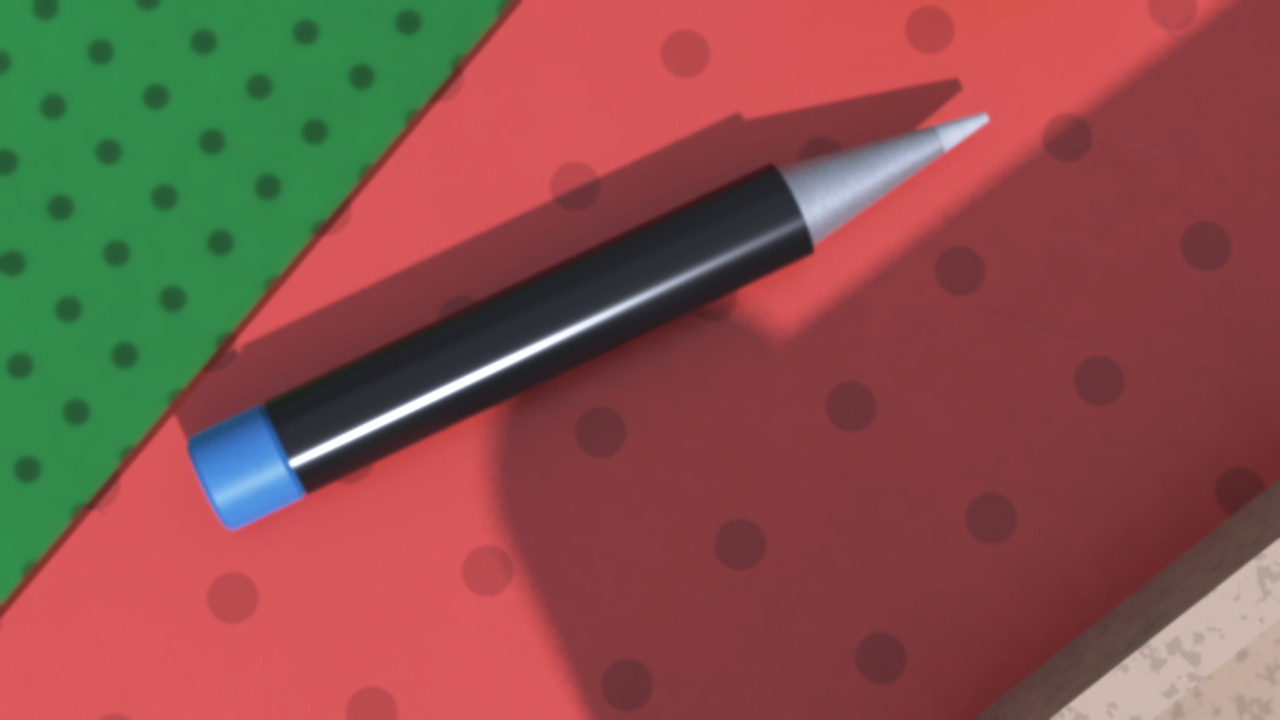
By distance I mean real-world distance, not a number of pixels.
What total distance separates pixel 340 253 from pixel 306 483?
42mm

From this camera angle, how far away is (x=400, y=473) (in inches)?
17.09

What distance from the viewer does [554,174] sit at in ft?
1.450

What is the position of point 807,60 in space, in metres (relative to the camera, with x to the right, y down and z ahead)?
(0.029, -0.051, 0.446)

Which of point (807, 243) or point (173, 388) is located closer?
point (807, 243)

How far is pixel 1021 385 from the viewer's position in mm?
439

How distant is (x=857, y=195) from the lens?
429 mm

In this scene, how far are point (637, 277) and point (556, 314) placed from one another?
0.57 inches

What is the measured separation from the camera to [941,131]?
433mm

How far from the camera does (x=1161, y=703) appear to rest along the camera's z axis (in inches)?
14.04

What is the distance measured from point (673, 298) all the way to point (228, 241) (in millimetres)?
743

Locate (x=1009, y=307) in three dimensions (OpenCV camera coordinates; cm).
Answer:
(6.3, -0.9, 44.0)

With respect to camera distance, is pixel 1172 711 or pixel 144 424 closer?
pixel 1172 711

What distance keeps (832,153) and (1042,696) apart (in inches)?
3.93

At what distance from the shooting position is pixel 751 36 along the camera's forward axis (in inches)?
17.57

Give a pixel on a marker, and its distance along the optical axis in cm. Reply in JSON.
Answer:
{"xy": [547, 324], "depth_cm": 42.1}

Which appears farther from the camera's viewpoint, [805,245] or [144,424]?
[144,424]

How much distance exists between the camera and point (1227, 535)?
0.413m
